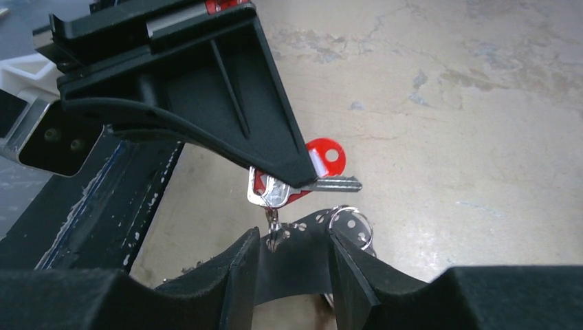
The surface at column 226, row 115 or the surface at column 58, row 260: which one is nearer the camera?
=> surface at column 226, row 115
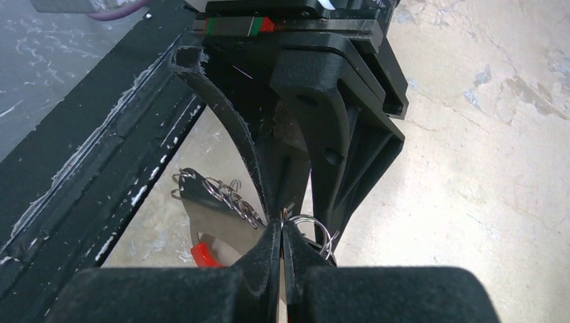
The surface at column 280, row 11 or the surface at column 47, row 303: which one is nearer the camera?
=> surface at column 280, row 11
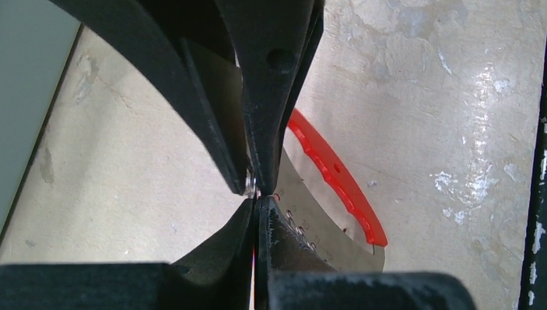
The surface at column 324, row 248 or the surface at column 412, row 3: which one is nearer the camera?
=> surface at column 324, row 248
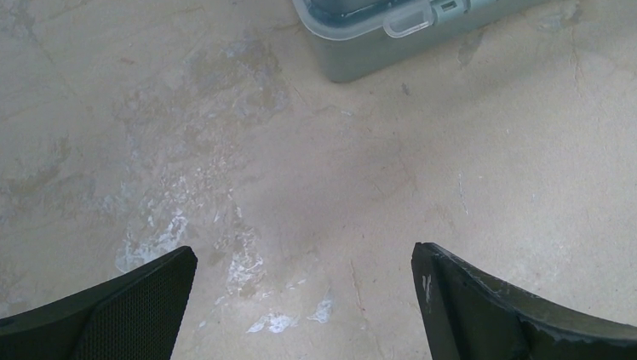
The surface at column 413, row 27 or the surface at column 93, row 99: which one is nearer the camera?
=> surface at column 413, row 27
